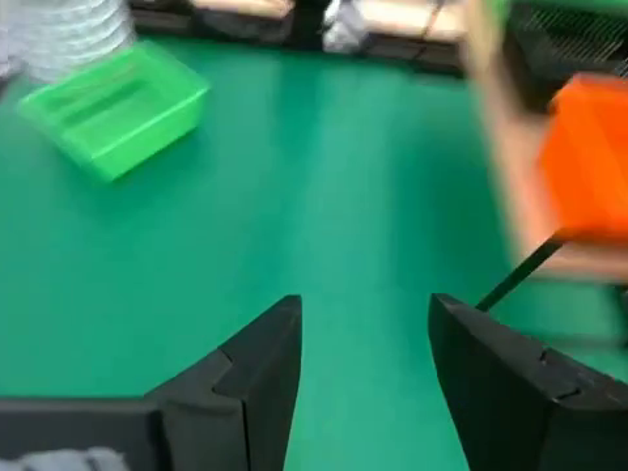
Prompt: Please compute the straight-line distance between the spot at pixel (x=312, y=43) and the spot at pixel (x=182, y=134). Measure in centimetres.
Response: Going straight from the spot at pixel (x=312, y=43) to the spot at pixel (x=182, y=134) covers 25 cm.

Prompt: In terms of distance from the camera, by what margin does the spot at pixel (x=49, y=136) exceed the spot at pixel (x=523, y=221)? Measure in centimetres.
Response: From the camera, the spot at pixel (x=49, y=136) is more distant than the spot at pixel (x=523, y=221) by 18 cm.

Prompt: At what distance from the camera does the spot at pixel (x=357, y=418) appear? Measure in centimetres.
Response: Looking through the camera, the spot at pixel (x=357, y=418) is about 35 cm away.

